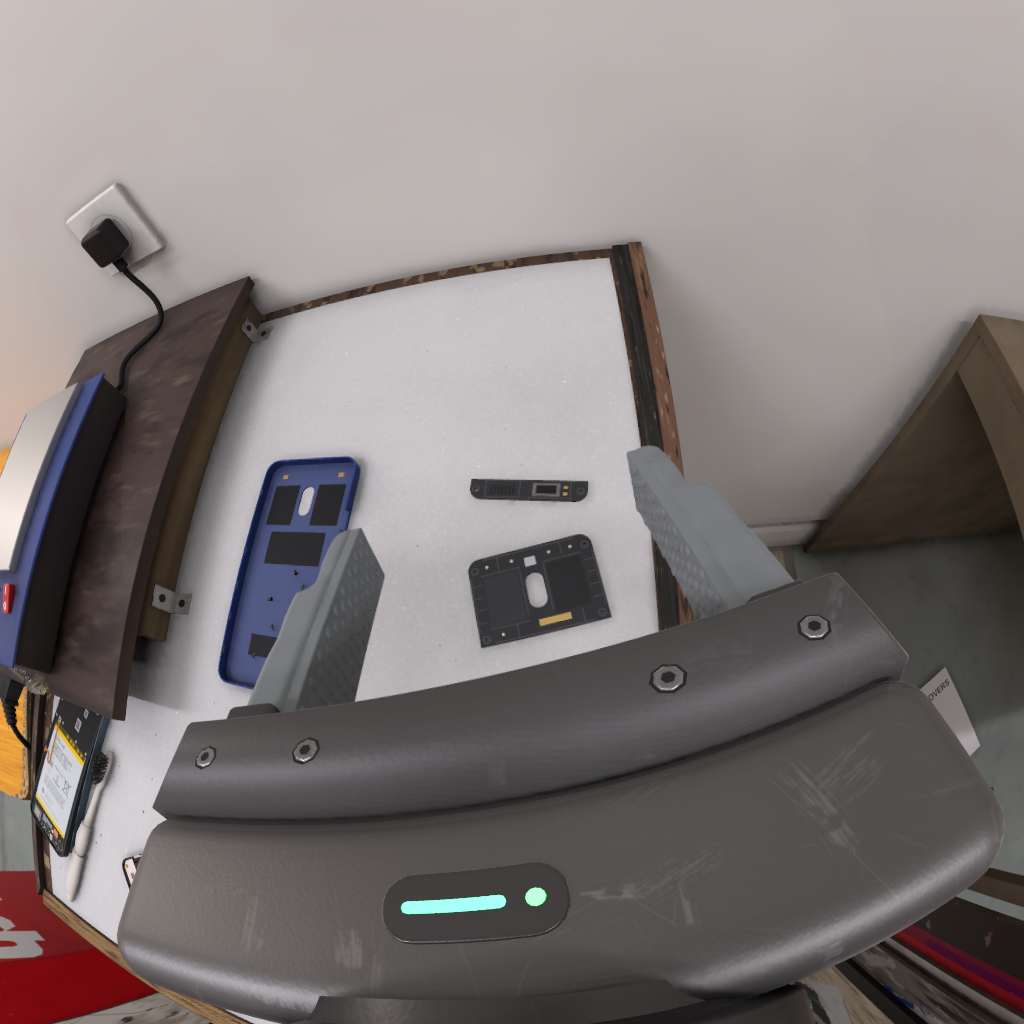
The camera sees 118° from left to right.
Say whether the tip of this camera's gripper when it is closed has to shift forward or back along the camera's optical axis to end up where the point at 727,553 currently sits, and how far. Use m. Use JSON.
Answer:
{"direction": "back", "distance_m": 0.062}

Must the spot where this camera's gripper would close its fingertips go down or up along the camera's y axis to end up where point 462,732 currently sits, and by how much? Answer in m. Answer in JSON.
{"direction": "down", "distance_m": 0.026}

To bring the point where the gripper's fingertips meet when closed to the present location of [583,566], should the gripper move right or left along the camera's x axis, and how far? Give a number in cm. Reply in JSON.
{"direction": "right", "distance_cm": 4.2}

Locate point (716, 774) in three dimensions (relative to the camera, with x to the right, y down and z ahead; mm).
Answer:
(21, 27, 43)

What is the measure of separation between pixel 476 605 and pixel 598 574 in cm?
6.7

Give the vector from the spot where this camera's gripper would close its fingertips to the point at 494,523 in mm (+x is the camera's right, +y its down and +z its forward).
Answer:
(-6, 5, 132)

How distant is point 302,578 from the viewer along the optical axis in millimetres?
293

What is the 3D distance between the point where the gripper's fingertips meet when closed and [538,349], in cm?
21.6

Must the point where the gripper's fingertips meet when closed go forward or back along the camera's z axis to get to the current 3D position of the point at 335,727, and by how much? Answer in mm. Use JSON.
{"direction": "back", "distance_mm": 89}

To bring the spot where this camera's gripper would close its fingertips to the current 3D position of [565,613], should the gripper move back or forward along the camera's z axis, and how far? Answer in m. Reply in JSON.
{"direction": "forward", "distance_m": 0.101}

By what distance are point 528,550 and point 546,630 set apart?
4.6cm

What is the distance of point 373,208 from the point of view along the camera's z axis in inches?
13.36

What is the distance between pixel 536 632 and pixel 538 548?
47 mm

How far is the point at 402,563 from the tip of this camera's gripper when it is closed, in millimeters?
148

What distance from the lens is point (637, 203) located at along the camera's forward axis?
33.3cm

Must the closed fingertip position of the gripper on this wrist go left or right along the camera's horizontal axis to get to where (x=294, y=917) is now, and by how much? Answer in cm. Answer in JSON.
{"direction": "left", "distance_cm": 2.0}

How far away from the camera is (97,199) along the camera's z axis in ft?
0.870

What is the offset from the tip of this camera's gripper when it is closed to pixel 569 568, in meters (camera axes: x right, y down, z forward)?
(0.035, 0.029, 0.111)

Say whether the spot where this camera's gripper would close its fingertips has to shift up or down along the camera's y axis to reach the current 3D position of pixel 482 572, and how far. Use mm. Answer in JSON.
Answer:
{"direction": "down", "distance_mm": 32}

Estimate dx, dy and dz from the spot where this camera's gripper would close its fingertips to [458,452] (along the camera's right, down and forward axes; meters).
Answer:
(-0.030, -0.039, 0.158)
